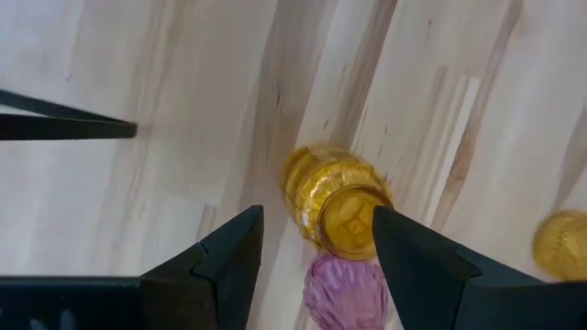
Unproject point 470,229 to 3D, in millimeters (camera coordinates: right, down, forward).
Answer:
(153, 55, 259)

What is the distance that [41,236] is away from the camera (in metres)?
0.23

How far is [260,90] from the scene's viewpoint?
23.1 centimetres

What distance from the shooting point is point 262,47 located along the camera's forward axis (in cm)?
22.7

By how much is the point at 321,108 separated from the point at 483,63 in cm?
13.9

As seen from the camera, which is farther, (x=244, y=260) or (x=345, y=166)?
(x=345, y=166)

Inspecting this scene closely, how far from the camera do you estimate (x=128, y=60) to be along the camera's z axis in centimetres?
22.1

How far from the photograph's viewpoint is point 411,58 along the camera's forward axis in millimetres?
236

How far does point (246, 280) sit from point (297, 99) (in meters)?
0.18

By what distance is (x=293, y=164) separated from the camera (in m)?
0.21

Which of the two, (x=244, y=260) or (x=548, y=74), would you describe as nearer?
(x=244, y=260)

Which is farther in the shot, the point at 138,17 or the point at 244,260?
the point at 138,17

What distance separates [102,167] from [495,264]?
0.26 m

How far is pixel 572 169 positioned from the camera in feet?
0.85

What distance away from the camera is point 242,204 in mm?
241

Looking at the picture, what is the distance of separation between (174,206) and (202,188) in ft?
0.09

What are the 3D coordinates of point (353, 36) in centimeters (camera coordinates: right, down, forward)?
(4.5, -10.2, 23.0)
